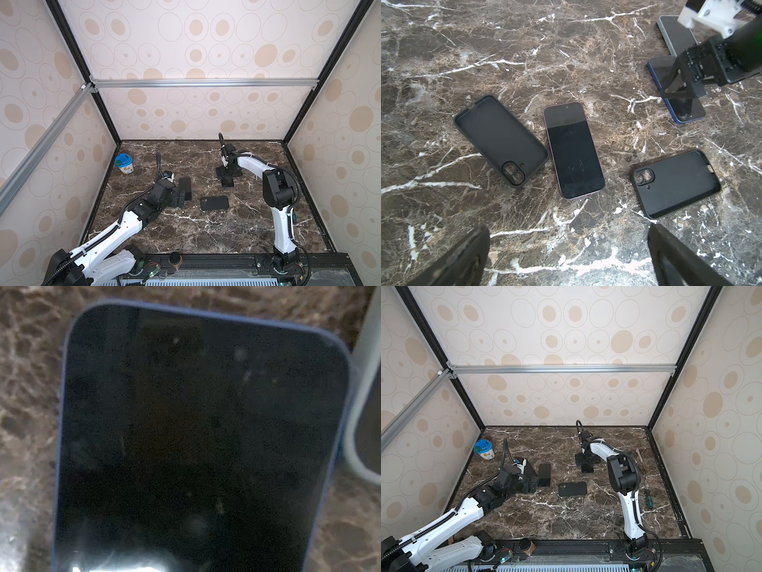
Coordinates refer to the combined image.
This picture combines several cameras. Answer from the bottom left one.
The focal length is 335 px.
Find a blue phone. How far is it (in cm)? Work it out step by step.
Position in the image: (191, 469)
Edges: (54, 521), (311, 538)
Span in the image = √((311 − 54)² + (538 − 521)²) = 258 px
True span ≈ 7.1 cm
Distance = focal length × true span / span in the image = 335 × 7.1 / 258 = 9.2 cm
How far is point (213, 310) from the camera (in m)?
0.088
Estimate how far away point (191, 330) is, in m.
0.080
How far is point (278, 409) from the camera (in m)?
0.084
